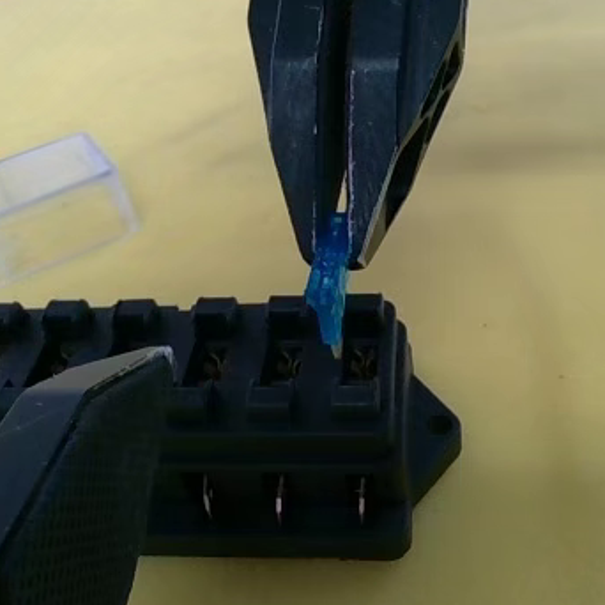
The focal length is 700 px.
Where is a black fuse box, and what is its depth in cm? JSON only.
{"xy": [303, 450], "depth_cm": 12.0}
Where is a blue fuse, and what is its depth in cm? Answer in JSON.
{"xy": [328, 282], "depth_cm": 11.5}
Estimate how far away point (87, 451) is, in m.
0.072
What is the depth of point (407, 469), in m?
0.126
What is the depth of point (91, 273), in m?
0.205
